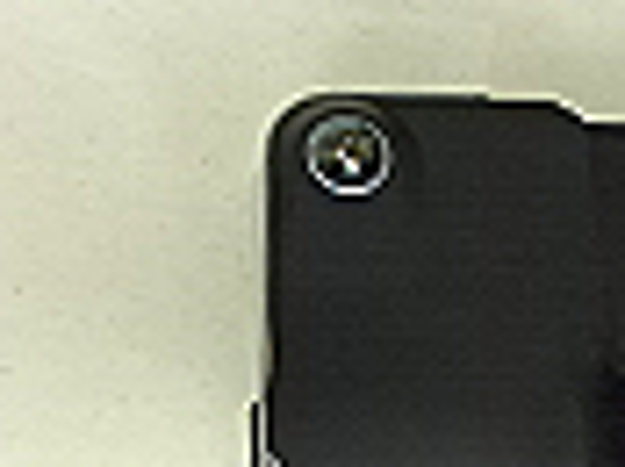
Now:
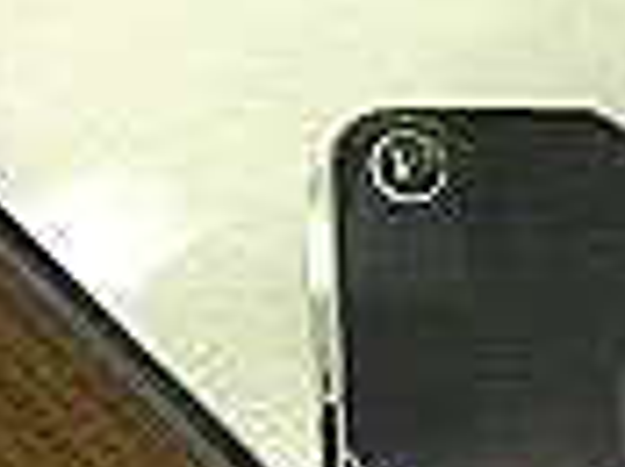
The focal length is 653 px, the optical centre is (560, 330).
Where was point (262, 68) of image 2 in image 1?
[118, 175]
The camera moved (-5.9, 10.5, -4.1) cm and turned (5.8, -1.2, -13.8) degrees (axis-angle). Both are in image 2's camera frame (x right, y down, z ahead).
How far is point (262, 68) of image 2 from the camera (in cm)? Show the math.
Match in image 1: (118, 175)
Lens distortion: small
Corrected for the turn = (118, 175) rotated by (-5.8, 1.2, 13.8) degrees = (188, 150)
Parallax in y = 150 − 68 = 82 px
Pixels from centre = 150 − 330 = -180 px
Depth = (focal length × move down − pixels from centre × move ahead) / parallax = (653 × 10.5 − (-180) × (-4.1)) / 82 = (6856.5 − 738) / 82 = 6118.5 / 82 = 74.6 cm
